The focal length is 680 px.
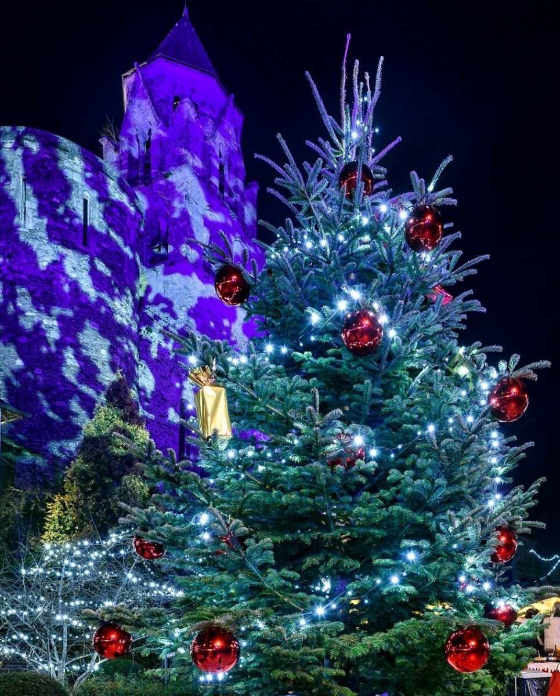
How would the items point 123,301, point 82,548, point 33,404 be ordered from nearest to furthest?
point 82,548 → point 33,404 → point 123,301

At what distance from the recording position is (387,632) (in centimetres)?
348

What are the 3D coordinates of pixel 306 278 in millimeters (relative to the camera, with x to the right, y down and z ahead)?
(170, -451, 4430)

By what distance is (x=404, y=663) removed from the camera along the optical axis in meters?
3.60

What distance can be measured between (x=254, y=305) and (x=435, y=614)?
255 cm

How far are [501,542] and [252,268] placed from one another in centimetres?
248

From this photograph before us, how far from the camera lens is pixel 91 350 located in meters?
15.4

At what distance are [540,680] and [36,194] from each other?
13952mm

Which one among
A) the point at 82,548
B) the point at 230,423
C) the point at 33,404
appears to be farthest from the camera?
the point at 33,404

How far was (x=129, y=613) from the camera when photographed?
3.87 m

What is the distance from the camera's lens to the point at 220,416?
4.10m

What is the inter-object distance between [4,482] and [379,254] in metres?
10.4

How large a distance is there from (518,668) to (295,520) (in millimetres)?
1684

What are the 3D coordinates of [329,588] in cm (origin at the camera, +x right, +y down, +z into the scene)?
(31, 149, 420)

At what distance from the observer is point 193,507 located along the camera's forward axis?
13.8ft

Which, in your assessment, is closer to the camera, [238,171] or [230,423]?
[230,423]

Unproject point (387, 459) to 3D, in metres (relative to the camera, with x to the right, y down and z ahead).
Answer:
(0.70, 0.72, 4.41)

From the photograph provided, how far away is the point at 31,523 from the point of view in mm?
12070

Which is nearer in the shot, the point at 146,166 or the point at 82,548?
the point at 82,548

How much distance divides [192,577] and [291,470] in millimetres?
782

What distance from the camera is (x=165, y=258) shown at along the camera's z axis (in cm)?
2631

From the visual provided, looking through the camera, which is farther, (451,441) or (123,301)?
(123,301)

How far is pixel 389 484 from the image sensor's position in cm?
446
